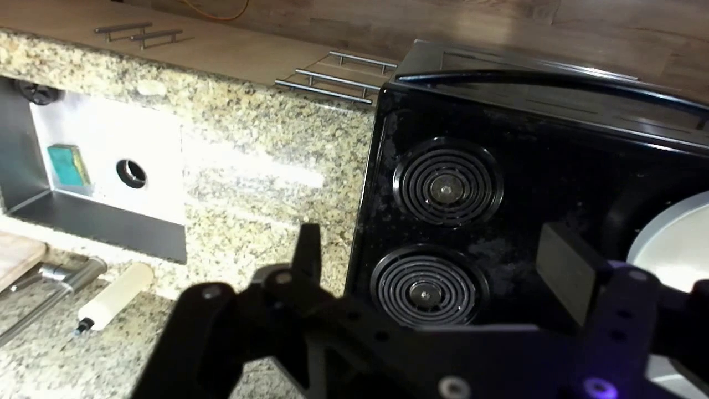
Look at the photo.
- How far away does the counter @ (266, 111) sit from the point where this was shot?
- I'd say 75.1 centimeters.
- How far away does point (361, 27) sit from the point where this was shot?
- I'd say 157.6 centimeters.
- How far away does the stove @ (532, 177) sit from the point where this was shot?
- I'd say 67.3 centimeters.
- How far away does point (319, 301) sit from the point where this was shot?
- I'd say 10.1 centimeters.
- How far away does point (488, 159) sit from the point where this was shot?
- I'd say 67.1 centimeters.
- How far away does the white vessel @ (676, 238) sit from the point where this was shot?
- I'd say 67.8 centimeters.
